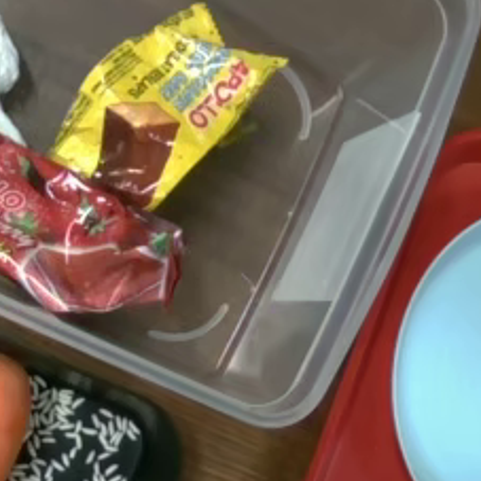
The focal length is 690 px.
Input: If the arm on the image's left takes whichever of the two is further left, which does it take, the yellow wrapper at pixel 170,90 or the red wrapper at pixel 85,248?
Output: the red wrapper
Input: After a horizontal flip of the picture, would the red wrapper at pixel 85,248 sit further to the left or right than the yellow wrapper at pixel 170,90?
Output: right
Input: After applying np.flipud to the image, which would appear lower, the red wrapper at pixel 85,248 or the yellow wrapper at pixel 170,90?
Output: the yellow wrapper
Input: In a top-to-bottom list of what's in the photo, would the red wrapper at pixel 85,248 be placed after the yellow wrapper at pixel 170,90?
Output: yes
